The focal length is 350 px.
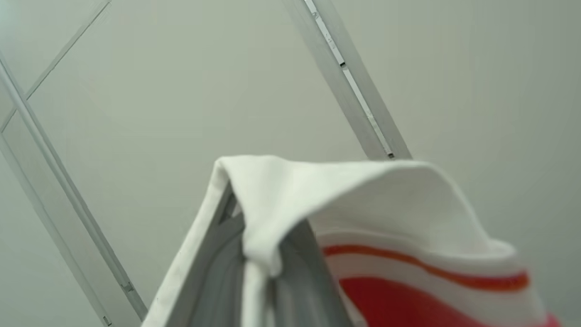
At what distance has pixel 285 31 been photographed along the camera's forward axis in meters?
0.703

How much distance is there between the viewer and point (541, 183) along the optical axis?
2.142 ft

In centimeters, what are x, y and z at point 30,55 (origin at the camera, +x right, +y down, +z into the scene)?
(-79.7, -33.1, 96.1)

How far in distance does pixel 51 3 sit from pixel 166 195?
631 mm

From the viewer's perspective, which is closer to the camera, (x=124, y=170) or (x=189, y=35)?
(x=189, y=35)

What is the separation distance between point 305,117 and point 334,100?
72 millimetres

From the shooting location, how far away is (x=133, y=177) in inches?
38.07

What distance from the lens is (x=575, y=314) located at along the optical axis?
27.48 inches

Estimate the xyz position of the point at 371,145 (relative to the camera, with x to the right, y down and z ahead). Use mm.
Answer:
(157, -37, 720)

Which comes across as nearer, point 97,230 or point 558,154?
point 558,154

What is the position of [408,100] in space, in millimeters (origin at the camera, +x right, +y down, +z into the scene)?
(219, -119, 687)

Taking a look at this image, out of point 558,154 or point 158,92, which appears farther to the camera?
point 158,92

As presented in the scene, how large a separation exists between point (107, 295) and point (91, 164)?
43.0 cm

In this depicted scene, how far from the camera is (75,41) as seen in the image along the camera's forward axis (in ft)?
2.940

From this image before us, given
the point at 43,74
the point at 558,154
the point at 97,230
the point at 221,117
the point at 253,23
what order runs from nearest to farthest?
the point at 558,154 < the point at 253,23 < the point at 221,117 < the point at 43,74 < the point at 97,230

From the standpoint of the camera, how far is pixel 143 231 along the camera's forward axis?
3.315 feet

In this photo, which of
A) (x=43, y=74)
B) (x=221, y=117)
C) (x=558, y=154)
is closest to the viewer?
(x=558, y=154)

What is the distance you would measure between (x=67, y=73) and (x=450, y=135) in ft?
3.295

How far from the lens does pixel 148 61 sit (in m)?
0.834

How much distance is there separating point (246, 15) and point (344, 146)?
341mm

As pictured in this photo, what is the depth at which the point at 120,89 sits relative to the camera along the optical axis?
891 millimetres

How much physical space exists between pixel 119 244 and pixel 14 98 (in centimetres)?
59.1

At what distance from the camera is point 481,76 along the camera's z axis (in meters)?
0.635
